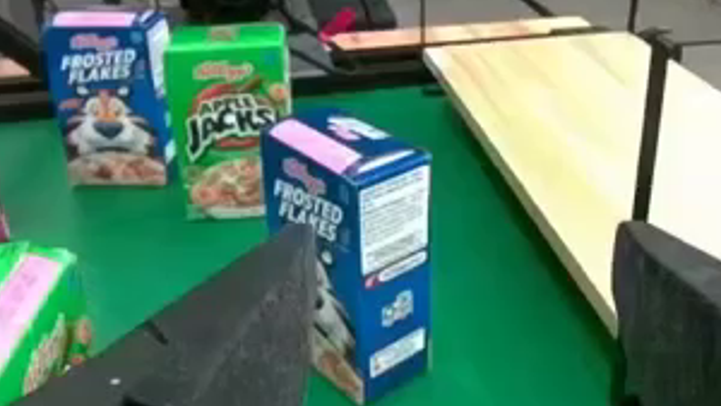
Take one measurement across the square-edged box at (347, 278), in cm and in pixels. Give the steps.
Physical span ≈ 13.0 cm
Edge pixels: (345, 113), (350, 394)
Apparent span = sqrt((350 - 345)^2 + (394 - 113)^2) = 281 px
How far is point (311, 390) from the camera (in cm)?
37.5
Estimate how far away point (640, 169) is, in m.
0.303
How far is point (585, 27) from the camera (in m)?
0.833
